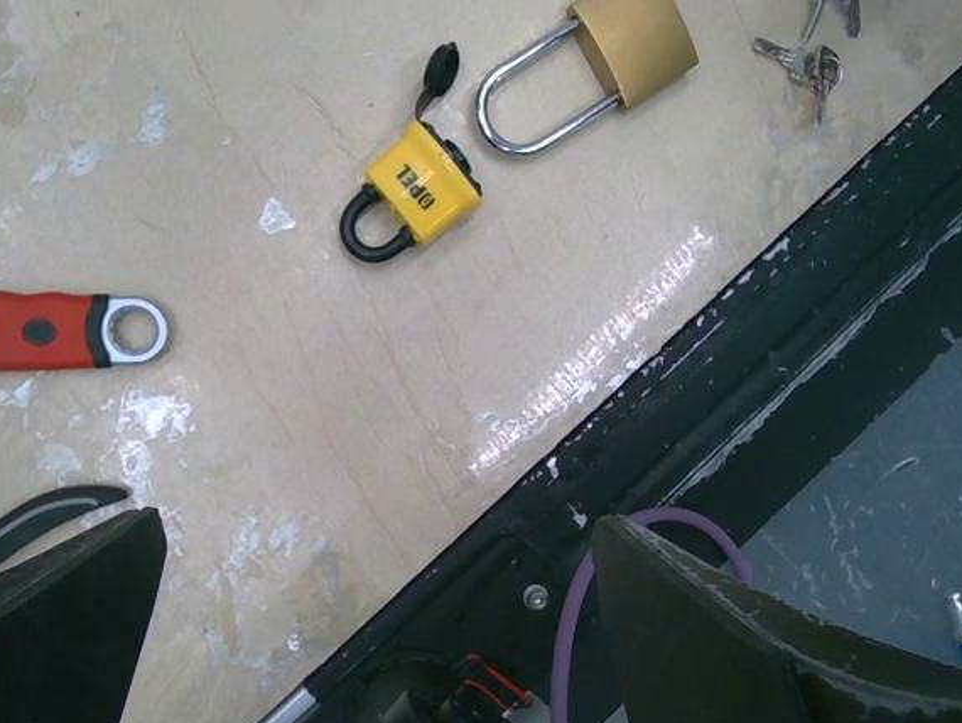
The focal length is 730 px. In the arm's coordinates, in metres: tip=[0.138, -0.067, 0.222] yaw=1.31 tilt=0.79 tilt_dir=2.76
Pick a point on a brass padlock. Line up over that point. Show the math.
Brass padlock: pixel (633, 38)
Going straight down, the gripper lands at: (342, 436)
Error right in the picture ≈ 0.140 m
Error up in the picture ≈ 0.195 m
Picture right, in the arm's axes = (cos(yaw), sin(yaw)) = (cos(1.31), sin(1.31)) = (0.258, 0.966)
Picture up, in the arm's axes = (-sin(yaw), cos(yaw)) = (-0.966, 0.258)
Move = error right × picture right + error up × picture up = 0.140 × (0.258, 0.966) + 0.195 × (-0.966, 0.258) = (-0.152, 0.186) m
Target = tip + move = (0.138, -0.067) + (-0.152, 0.186) = (-0.014, 0.119) m
Distance to move = √((-0.152)² + 0.186²) = 0.240 m
Lined up before moving (within 0.02 m)? 0.240 ≥ 0.02, so no
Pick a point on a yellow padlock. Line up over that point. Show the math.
Yellow padlock: pixel (421, 181)
Going straight down, the gripper lands at: (342, 436)
Error right in the picture ≈ 0.035 m
Error up in the picture ≈ 0.119 m
Picture right, in the arm's axes = (cos(yaw), sin(yaw)) = (cos(1.31), sin(1.31)) = (0.258, 0.966)
Picture up, in the arm's axes = (-sin(yaw), cos(yaw)) = (-0.966, 0.258)
Move = error right × picture right + error up × picture up = 0.035 × (0.258, 0.966) + 0.119 × (-0.966, 0.258) = (-0.106, 0.065) m
Target = tip + move = (0.138, -0.067) + (-0.106, 0.065) = (0.032, -0.002) m
Distance to move = √((-0.106)² + 0.065²) = 0.124 m
Lined up before moving (within 0.02 m)? 0.124 ≥ 0.02, so no
